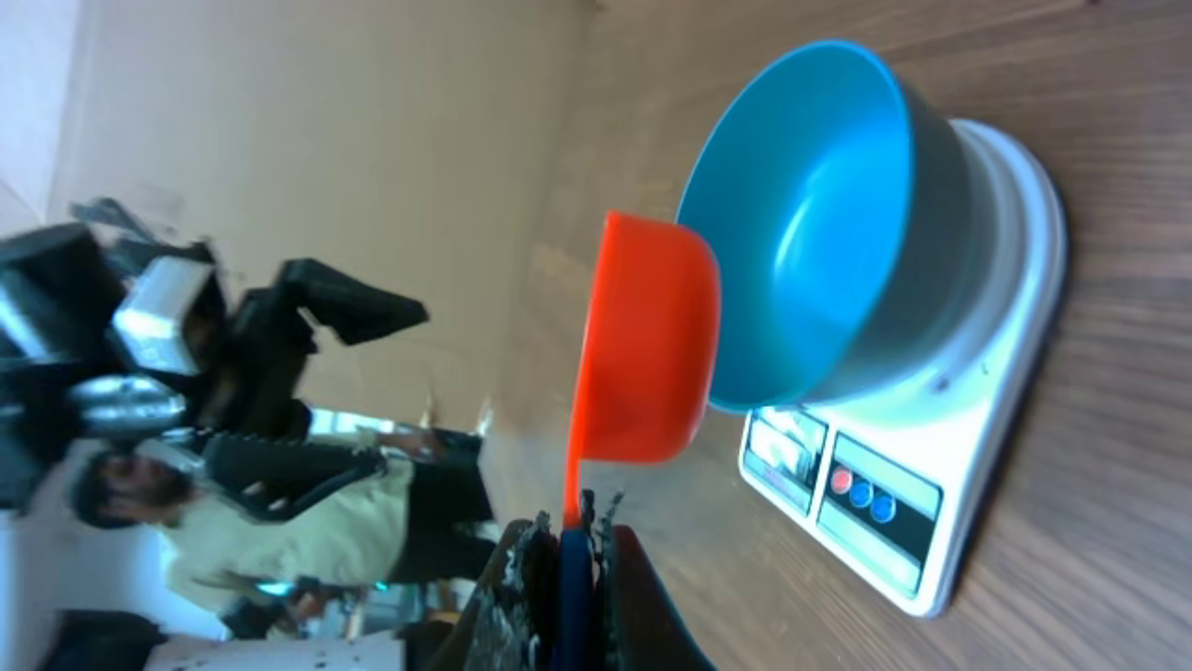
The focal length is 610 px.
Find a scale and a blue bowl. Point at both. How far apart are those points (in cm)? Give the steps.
Scale: pixel (870, 463), depth ~ 29.3 cm
Blue bowl: pixel (826, 196), depth ~ 32.6 cm
Difference in the image plane ~ 13.7 cm
Depth difference = 32.6 - 29.3 = 3.3 cm
Straight-line distance = sqrt(difference in the image plane**2 + depth difference**2) = sqrt(13.7**2 + 3.3**2) = 14.1 cm
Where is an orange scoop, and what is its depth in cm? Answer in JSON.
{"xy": [647, 356], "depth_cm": 12.2}
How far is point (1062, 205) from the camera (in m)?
0.253
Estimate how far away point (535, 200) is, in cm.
104.0
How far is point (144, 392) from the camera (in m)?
0.320
